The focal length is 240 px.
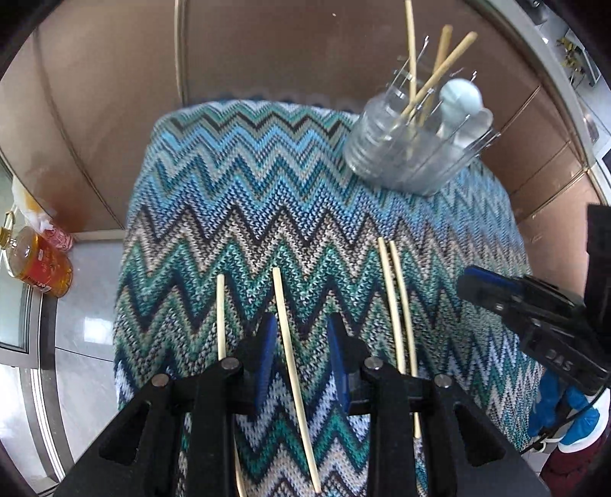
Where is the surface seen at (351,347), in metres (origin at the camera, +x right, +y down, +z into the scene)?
(0.020, 0.037, 0.091)

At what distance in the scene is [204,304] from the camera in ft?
0.525

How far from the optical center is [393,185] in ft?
0.796

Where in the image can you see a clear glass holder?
[416, 149]

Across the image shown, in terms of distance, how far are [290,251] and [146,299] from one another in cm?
12.1

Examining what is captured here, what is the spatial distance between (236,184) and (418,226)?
19.7 centimetres

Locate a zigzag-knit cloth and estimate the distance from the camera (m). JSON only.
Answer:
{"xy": [267, 199], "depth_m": 0.207}

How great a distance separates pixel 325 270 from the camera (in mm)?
194

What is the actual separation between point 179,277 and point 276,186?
120 millimetres

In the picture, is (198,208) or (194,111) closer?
(198,208)

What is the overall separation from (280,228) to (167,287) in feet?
0.343

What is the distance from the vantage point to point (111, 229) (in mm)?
511

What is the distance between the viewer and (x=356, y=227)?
21.7 cm

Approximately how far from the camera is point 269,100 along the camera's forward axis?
0.278 m

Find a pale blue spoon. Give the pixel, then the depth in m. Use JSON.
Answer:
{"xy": [460, 98], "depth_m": 0.147}

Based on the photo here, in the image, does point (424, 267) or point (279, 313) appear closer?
point (279, 313)

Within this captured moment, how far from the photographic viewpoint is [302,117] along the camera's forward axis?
10.57 inches

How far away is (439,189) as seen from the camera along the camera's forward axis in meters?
0.258

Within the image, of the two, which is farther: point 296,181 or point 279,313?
point 296,181

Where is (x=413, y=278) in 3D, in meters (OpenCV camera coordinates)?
(0.108, 0.021, 0.211)
